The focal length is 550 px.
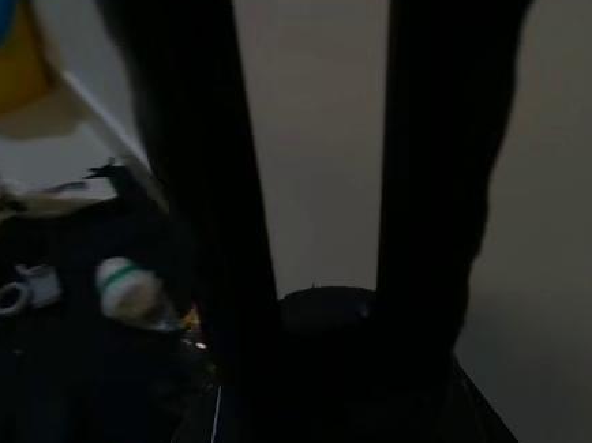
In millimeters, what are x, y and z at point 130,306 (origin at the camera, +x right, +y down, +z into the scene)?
(-229, 117, 768)

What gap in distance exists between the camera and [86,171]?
1011mm

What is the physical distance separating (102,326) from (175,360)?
122 mm

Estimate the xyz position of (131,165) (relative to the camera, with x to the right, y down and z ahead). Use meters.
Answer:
(-0.287, -0.098, 0.976)

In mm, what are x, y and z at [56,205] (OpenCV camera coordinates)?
(-386, -27, 896)

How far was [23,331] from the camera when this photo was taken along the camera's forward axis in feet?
2.544

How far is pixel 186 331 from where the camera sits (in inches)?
29.86

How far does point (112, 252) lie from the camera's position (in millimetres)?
870

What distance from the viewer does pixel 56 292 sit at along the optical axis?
81.0 cm

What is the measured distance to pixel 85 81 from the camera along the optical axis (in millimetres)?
996

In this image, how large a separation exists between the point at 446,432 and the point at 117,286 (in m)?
0.746

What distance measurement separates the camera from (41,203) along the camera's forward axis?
889 millimetres

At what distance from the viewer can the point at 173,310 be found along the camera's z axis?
0.799 metres

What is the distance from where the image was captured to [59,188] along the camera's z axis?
904 millimetres
